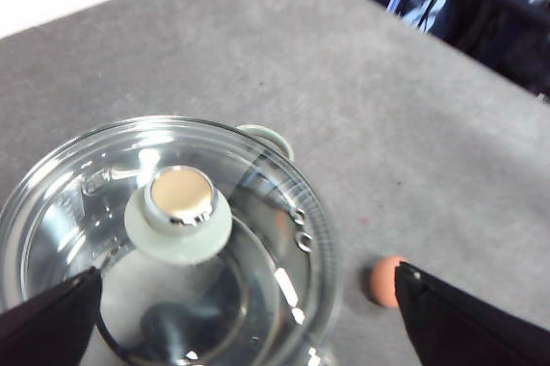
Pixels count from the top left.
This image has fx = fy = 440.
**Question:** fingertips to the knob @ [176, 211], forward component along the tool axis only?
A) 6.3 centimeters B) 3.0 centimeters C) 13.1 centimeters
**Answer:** C

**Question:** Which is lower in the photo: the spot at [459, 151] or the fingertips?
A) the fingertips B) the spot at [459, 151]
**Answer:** A

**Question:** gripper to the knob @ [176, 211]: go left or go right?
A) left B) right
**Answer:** A

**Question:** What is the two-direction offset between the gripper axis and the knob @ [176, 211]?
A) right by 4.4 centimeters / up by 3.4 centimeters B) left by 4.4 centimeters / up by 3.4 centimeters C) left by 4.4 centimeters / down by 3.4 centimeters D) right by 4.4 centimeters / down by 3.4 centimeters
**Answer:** C

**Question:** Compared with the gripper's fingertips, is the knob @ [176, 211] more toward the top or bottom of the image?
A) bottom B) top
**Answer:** B

